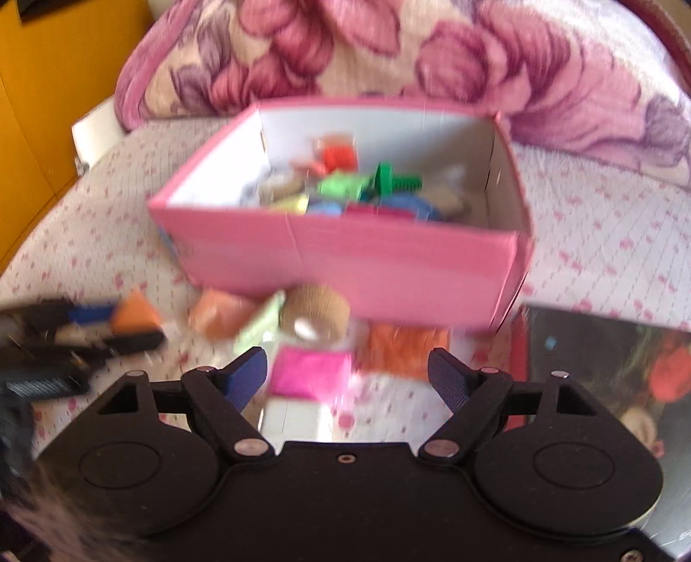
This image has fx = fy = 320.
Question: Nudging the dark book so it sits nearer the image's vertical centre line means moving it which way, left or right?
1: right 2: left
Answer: 2

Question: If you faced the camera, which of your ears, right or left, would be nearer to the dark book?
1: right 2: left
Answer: 2

